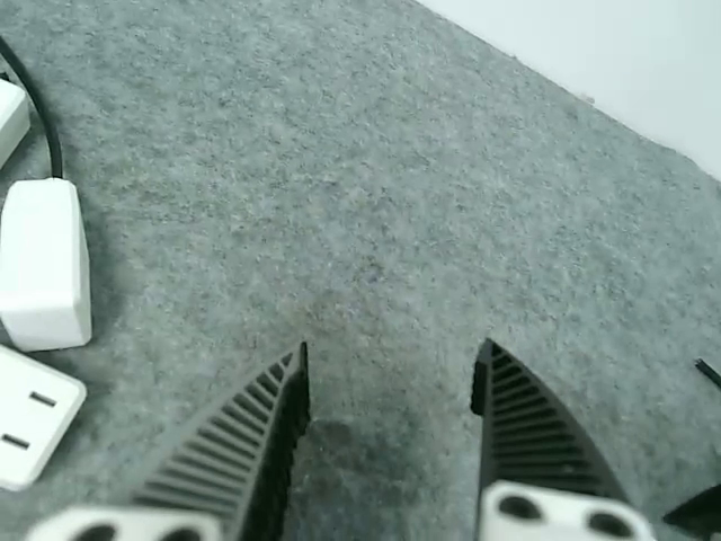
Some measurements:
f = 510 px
In the comparison between point (584,179) and point (30,364), the closer to the camera is point (30,364).
In this photo, of point (185,496) and point (364,18), the more distant one is point (364,18).
The real-world distance between point (132,389) and point (29,415) is approximately 4 cm.
From where the picture was taken, point (132,389) is about 17 cm away.
The range from the camera to point (26,433) is 13 cm.
Point (29,415) appears at a camera distance of 14 cm.
From point (584,179) to point (30,364) it is 36 cm.
